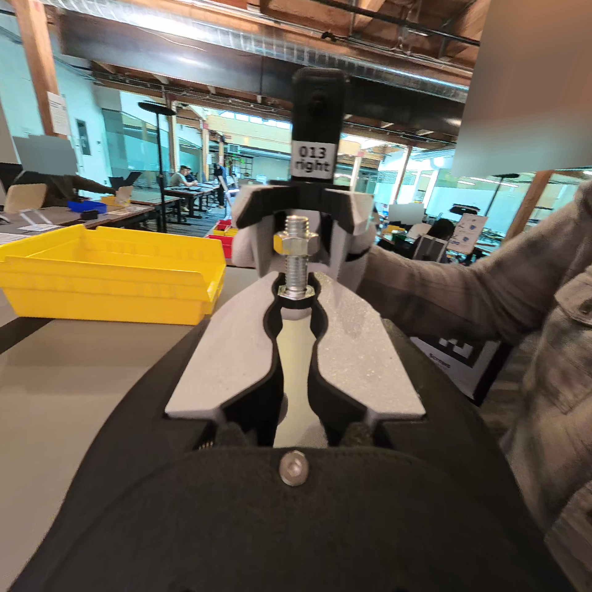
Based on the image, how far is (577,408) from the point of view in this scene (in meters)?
0.200

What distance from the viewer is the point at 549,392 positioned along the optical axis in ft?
0.756

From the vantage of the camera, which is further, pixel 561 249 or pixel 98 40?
pixel 98 40

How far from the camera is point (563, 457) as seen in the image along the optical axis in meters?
0.195

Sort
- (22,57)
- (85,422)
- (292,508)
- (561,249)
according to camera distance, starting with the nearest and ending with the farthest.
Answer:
1. (292,508)
2. (85,422)
3. (561,249)
4. (22,57)

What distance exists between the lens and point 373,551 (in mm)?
39

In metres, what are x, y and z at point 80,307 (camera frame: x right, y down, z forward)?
(-0.327, 0.017, 0.377)

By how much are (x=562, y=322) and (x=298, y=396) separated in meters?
0.280

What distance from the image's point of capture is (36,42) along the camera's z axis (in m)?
2.868

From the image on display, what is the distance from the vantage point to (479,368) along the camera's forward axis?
62.2 centimetres

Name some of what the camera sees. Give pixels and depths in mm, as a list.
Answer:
- yellow bin (105,275): 353 mm
- steel bolt (296,272): 104 mm
- grey desk (63,368): 303 mm
- plaid sleeve (449,298): 317 mm
- hex nut (296,245): 97 mm

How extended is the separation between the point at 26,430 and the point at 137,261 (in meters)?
0.378

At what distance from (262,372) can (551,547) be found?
28.9cm

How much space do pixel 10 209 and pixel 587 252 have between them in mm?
2922

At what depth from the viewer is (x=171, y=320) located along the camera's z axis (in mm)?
410

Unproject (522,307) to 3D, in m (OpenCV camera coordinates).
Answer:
(0.279, 0.014, 0.306)

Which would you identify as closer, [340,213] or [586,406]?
[340,213]

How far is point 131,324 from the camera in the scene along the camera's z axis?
40.0cm
